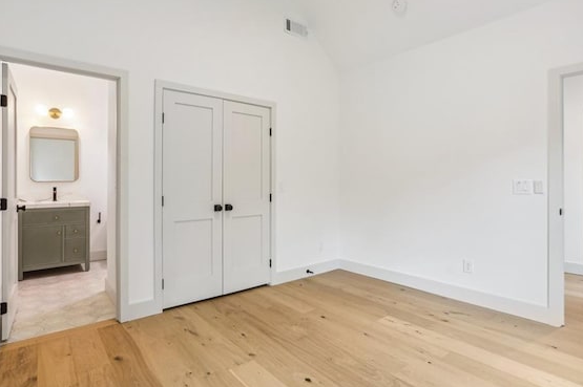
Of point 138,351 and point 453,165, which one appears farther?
point 453,165

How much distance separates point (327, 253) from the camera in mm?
4586

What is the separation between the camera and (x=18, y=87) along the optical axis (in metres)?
4.47

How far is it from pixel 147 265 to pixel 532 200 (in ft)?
11.8

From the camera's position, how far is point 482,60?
325 centimetres

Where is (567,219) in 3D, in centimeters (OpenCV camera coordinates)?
(389, 36, 464)

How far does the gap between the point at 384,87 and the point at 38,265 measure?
16.6 feet

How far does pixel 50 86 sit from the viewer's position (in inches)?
184

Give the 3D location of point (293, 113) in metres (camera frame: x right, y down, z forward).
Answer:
(0.02, -1.04, 4.13)

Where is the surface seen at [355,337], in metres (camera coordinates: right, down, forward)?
(0.51, 1.15, 2.60)

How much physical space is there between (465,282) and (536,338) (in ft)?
2.78

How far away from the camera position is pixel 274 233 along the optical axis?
395cm

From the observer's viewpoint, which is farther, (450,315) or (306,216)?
(306,216)

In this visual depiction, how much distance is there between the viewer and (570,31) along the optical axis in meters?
2.76

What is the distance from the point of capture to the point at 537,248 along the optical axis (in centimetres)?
298

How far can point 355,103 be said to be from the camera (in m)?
4.48

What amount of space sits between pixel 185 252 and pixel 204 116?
4.63 feet

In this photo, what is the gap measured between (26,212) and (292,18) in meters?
4.24

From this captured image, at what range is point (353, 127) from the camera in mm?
4514

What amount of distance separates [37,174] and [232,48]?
3.58m

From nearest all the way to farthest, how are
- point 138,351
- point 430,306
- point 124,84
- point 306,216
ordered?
point 138,351 → point 124,84 → point 430,306 → point 306,216

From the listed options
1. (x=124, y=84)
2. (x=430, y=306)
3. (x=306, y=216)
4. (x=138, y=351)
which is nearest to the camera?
(x=138, y=351)

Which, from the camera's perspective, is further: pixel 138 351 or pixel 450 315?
pixel 450 315
